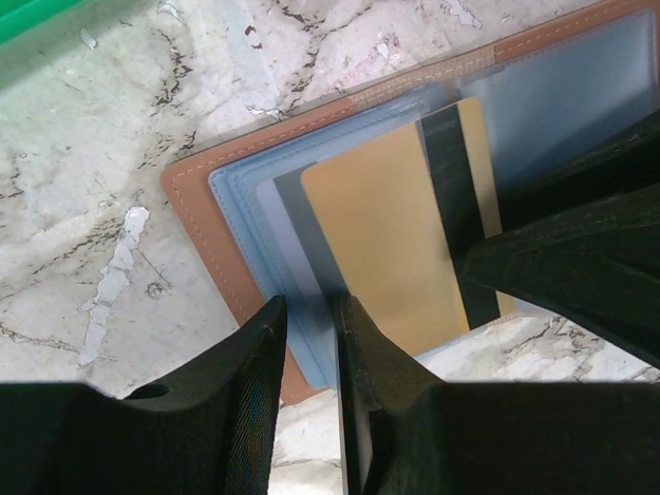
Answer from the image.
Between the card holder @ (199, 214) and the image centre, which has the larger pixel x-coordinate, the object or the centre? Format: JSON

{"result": "the centre"}

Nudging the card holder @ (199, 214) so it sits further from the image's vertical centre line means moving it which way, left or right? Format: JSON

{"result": "left"}

